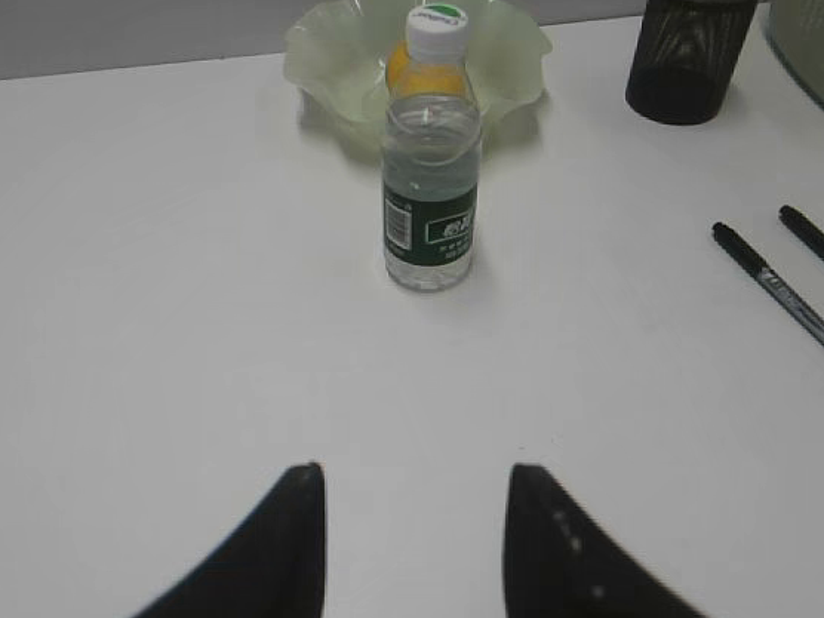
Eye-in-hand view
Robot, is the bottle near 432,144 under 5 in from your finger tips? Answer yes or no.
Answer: no
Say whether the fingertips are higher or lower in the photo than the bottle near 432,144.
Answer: lower
